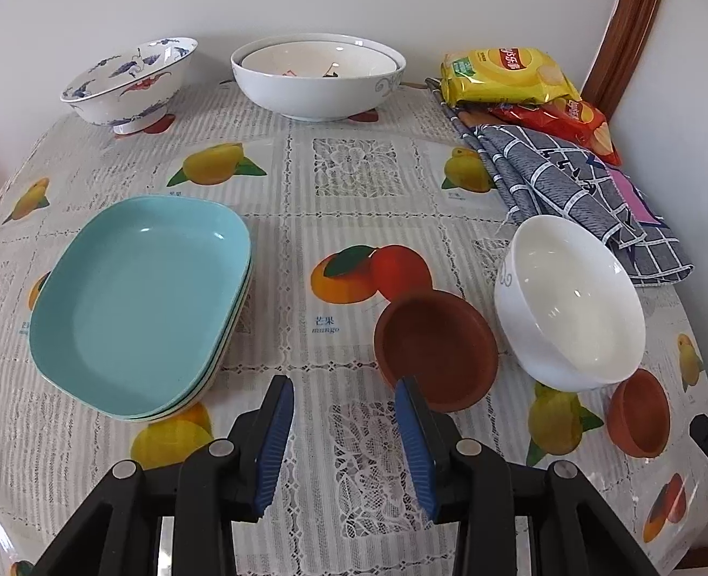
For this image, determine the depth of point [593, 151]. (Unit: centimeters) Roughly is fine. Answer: 34 centimeters
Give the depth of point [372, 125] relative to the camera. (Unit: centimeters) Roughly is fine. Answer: 34 centimeters
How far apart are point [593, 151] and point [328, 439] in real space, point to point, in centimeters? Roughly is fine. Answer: 47 centimeters
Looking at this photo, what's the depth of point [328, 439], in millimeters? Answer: 167 millimeters
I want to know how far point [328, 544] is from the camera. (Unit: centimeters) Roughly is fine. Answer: 13 centimeters
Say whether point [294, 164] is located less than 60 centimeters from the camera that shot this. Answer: yep
